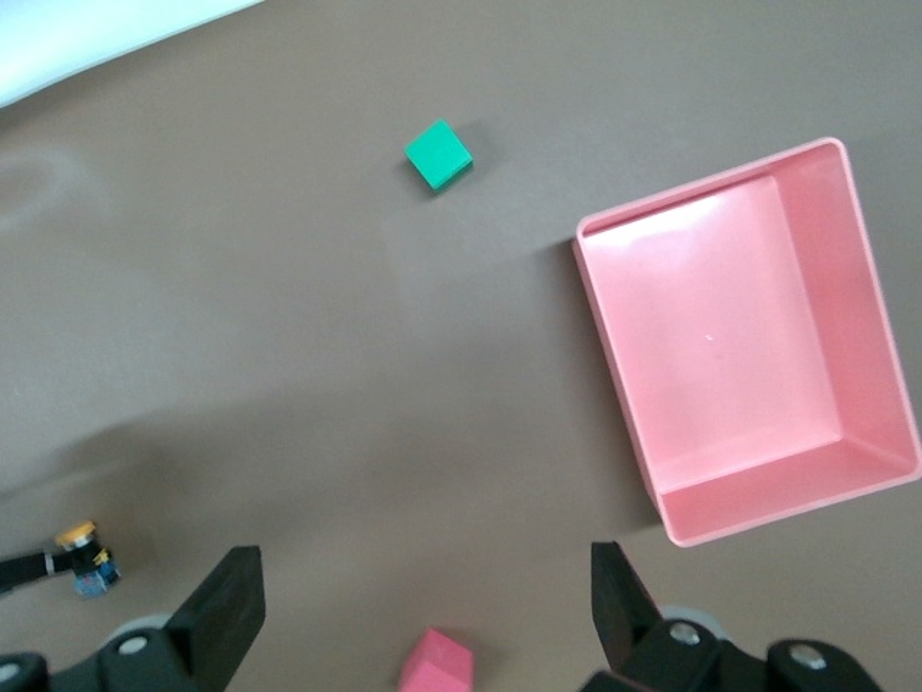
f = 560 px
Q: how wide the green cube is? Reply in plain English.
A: The green cube has a width of 5.1 centimeters.
